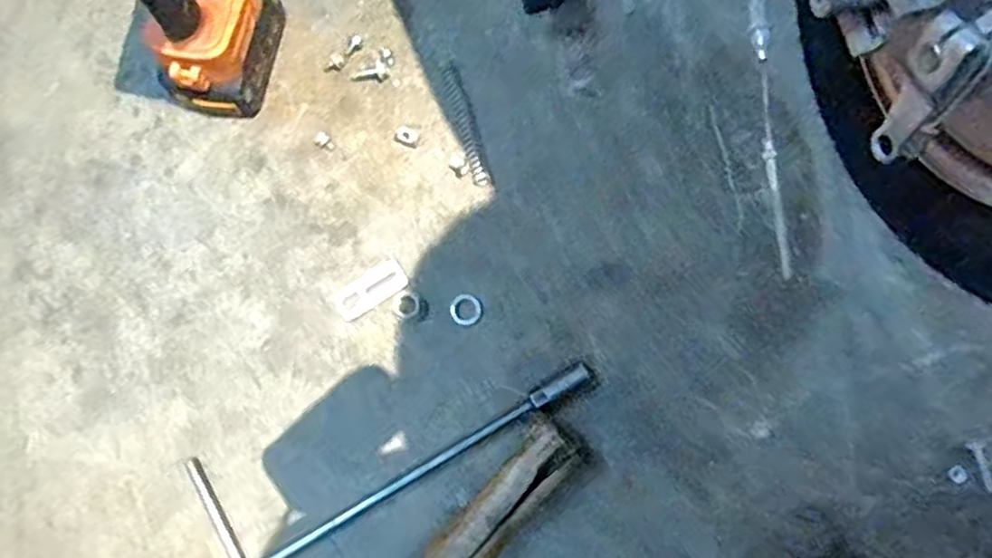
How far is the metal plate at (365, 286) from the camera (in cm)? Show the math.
Edge pixels: (336, 310), (403, 268)
Real size ≈ 6.4 cm
Size in the image = √((403 - 336)² + (310 - 268)²) = 79 px
Focal length ≈ 650 px
Distance from the camera = focal length × real size / size in the image = 650 × 6.4 / 79 = 52.7 cm
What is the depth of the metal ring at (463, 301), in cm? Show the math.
Edge pixels: (449, 310), (483, 310)
Real size ≈ 2.8 cm
Size in the image = 483 - 449 = 34 px
Distance from the camera = focal length × real size / size in the image = 650 × 2.8 / 34 = 53.5 cm
